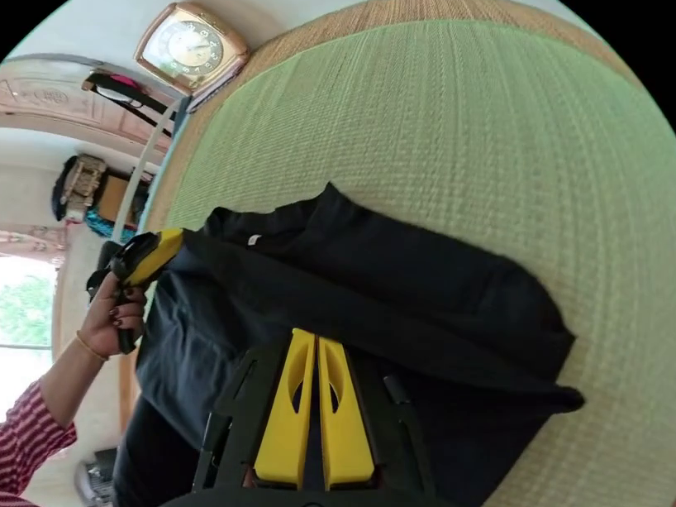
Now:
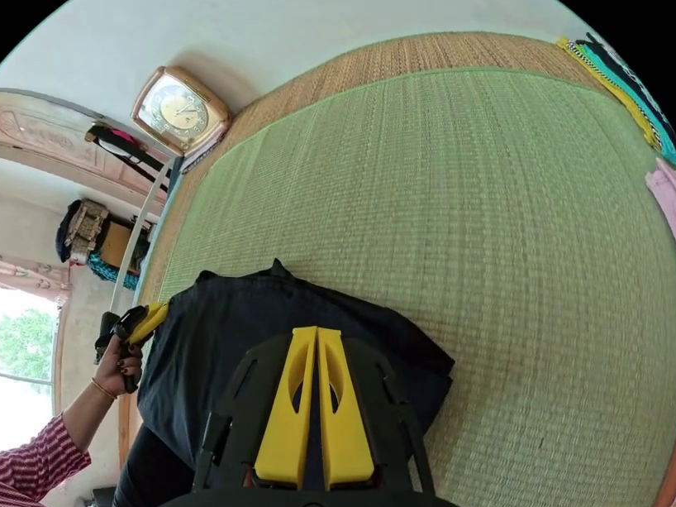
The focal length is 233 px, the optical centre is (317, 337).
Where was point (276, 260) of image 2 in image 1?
[326, 184]
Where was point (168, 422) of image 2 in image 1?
[171, 394]
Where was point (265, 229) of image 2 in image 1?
[305, 151]
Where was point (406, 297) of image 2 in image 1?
[519, 245]
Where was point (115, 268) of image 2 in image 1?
[112, 223]
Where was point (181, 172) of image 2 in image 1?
[188, 112]
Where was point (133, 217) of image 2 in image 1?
[132, 169]
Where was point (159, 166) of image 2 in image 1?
[163, 109]
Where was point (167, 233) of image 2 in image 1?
[171, 175]
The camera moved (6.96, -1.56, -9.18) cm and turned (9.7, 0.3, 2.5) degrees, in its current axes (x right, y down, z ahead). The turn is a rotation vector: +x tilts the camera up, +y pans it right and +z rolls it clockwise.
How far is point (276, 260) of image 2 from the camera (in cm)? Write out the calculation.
In image 1: (326, 184)
Lens distortion: too large to triangulate
Depth ≈ 35.2 cm
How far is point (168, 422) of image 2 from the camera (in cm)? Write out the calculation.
In image 1: (171, 394)
Lens distortion: too large to triangulate
Depth ≈ 46.7 cm
